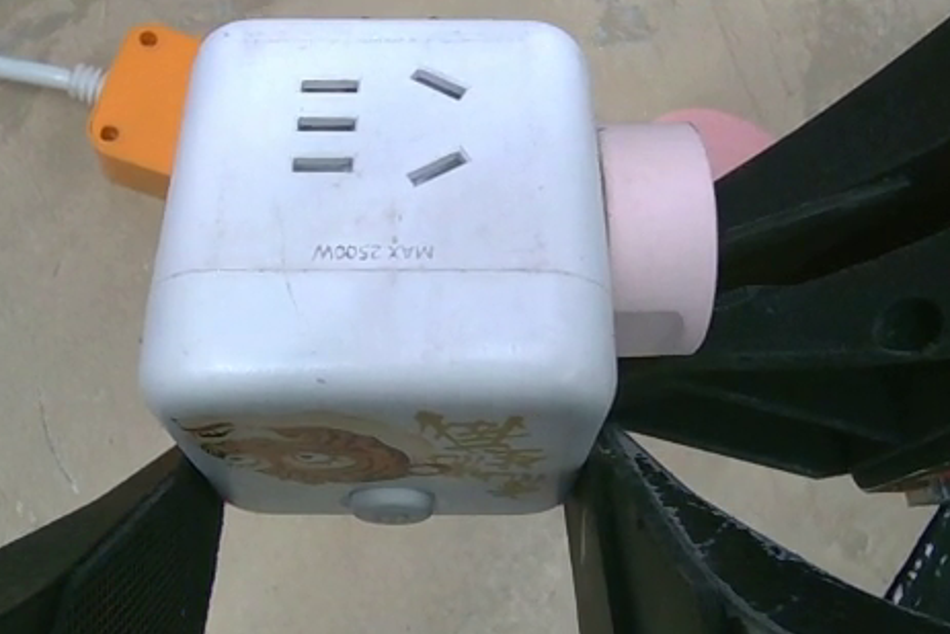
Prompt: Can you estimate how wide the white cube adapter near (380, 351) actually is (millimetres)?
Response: 72 mm.

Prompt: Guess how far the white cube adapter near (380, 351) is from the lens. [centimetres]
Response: 9.6 cm.

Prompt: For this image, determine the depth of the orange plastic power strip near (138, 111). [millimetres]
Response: 287 mm.

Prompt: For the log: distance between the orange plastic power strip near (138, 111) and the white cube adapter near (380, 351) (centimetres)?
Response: 22.4 cm.

